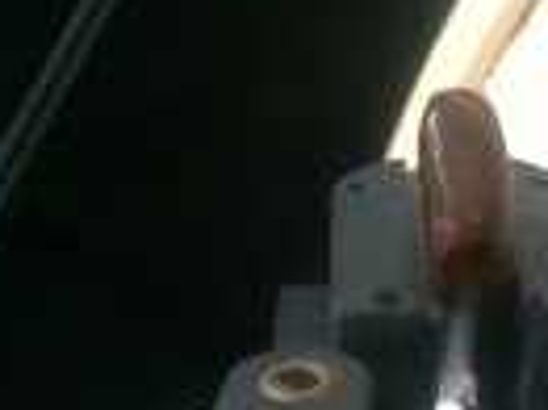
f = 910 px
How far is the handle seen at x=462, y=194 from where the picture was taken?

Along the camera's viewing axis, the handle seen at x=462, y=194 is 9 centimetres out.

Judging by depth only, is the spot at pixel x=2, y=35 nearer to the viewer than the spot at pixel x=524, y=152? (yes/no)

No

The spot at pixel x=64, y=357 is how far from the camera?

Measured from the camera, the spot at pixel x=64, y=357 is 120 centimetres away.

